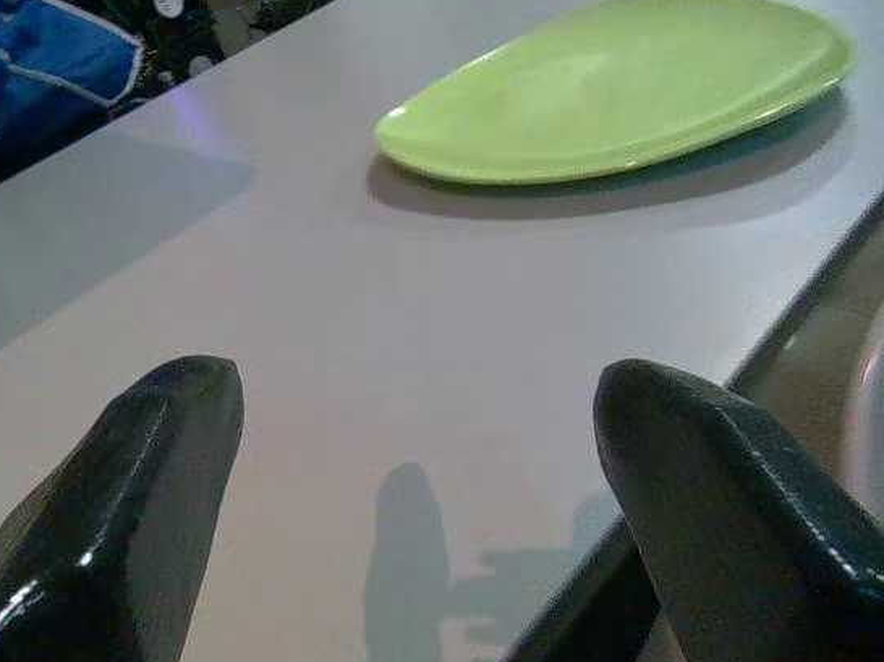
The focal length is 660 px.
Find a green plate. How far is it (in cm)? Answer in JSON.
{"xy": [625, 78], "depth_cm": 34.8}
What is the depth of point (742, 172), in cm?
25.3
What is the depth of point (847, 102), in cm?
26.6
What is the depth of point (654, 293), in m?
0.22
